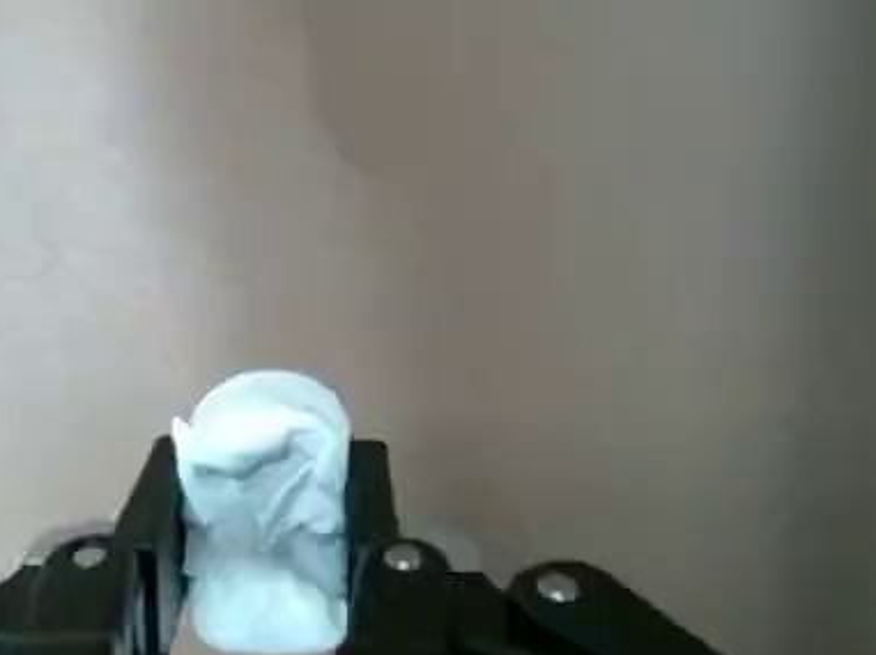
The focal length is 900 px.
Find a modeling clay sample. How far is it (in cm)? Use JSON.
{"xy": [263, 437], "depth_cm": 14.1}
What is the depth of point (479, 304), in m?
0.250
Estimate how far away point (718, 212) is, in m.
0.242
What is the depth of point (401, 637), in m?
0.088
